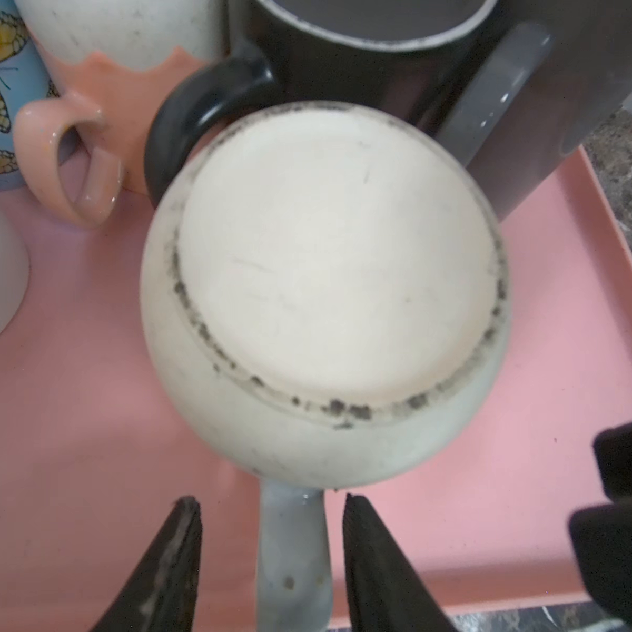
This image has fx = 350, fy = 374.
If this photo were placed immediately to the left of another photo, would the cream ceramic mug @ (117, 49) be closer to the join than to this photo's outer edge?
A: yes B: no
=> B
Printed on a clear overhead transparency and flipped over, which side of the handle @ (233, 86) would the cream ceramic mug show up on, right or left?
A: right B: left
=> A
